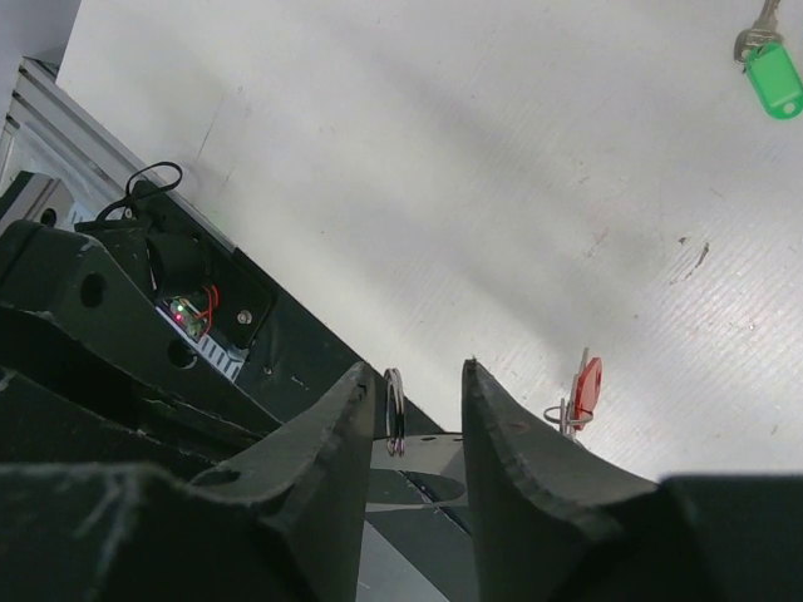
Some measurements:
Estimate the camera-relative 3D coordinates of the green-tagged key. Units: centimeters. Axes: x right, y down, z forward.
(21.3, -14.7, 32.7)

